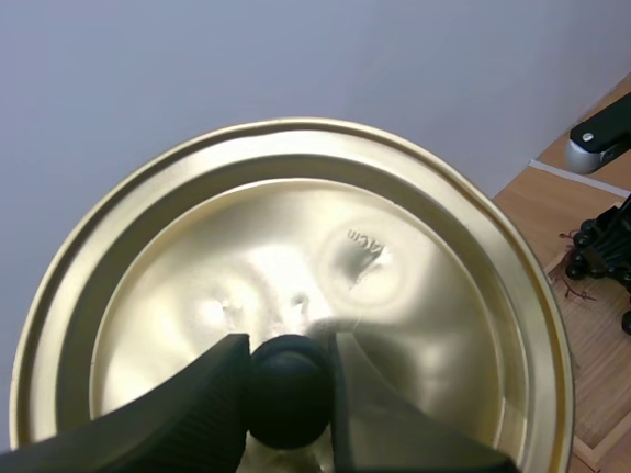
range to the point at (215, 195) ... 6.1 in.
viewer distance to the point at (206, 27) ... 13.5 in.
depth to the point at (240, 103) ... 15.1 in.
